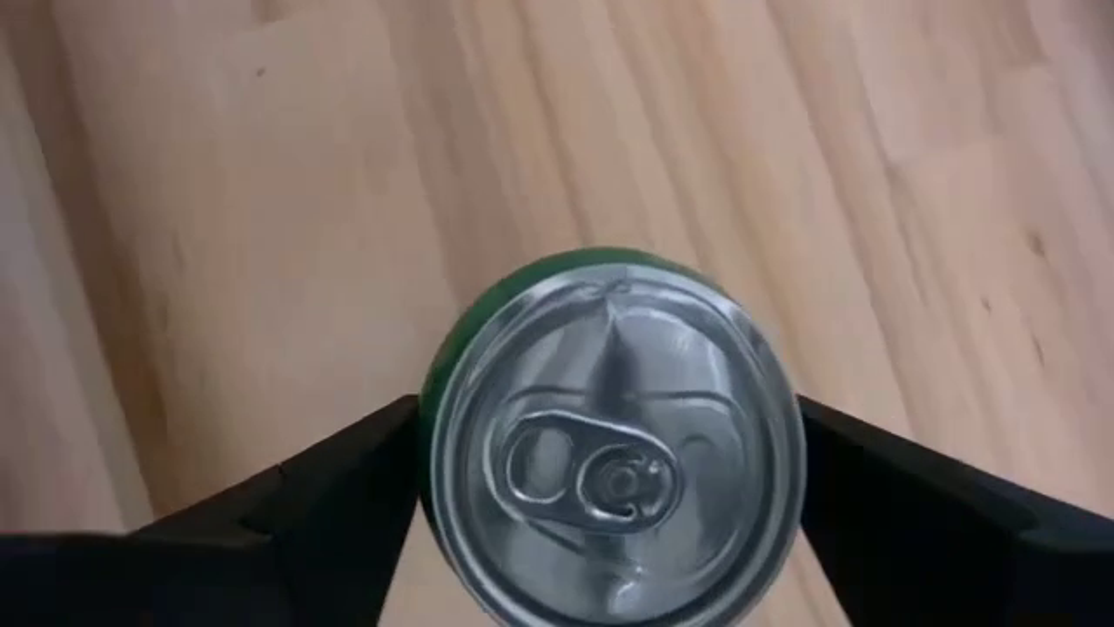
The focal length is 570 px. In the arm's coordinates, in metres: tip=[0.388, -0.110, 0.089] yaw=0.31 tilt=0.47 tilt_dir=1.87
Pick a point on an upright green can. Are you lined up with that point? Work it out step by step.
Upright green can: pixel (613, 457)
Going straight down, the gripper lands at: (607, 412)
Error right in the picture: about -0.002 m
Error up in the picture: about -0.006 m
Picture right, in the arm's axes = (cos(yaw), sin(yaw)) = (cos(0.31), sin(0.31)) = (0.952, 0.305)
Picture up, in the arm's axes = (-sin(yaw), cos(yaw)) = (-0.305, 0.952)
Move = error right * picture right + error up * picture up = -0.002 * (0.952, 0.305) + (-0.006) * (-0.305, 0.952) = (0.000, -0.006) m
New position = tip + move = (0.388, -0.110) + (0.000, -0.006) = (0.388, -0.116) m
Length of the move = sqrt(0.000^2 + (-0.006)^2) = 0.006 m
Lined up (within 0.02 m)? 0.006 < 0.02, so yes
